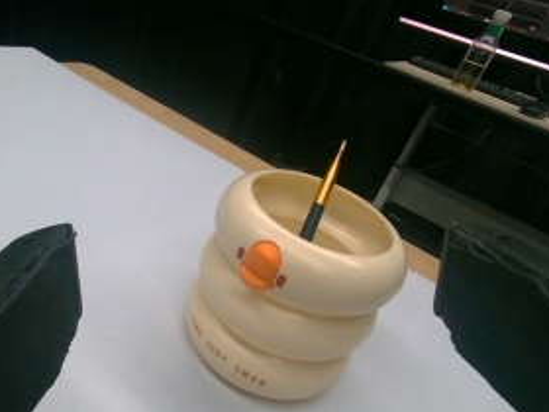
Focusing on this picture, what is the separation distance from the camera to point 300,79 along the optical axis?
1.864 metres

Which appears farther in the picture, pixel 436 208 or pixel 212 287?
pixel 436 208

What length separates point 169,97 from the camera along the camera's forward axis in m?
1.625

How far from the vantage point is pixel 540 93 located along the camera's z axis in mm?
1488

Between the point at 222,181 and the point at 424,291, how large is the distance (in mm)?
218

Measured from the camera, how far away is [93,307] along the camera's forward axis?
24.2 centimetres

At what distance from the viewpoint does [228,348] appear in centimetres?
21.7

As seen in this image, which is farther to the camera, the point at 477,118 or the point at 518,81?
the point at 518,81

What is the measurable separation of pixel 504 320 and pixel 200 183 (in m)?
0.364

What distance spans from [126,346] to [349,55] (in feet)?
3.466

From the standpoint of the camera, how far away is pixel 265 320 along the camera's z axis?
0.203 m

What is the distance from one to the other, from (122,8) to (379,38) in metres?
1.069

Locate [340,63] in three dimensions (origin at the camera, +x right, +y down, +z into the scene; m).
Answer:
(0.168, -0.372, 1.155)

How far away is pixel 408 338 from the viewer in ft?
1.090

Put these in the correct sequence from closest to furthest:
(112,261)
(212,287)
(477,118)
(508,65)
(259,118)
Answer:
(212,287)
(112,261)
(477,118)
(508,65)
(259,118)

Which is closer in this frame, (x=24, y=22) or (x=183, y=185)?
(x=183, y=185)

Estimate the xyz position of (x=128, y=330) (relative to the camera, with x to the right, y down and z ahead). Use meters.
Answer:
(-0.085, 0.073, 0.238)

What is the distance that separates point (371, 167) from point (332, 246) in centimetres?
174.2

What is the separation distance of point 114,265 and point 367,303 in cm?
16.9

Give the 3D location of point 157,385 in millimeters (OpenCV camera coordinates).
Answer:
(-61, 94, 216)

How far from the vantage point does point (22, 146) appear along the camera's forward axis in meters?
0.363

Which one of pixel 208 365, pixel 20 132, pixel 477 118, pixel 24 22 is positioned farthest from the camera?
pixel 24 22

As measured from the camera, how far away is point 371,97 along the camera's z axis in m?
1.883
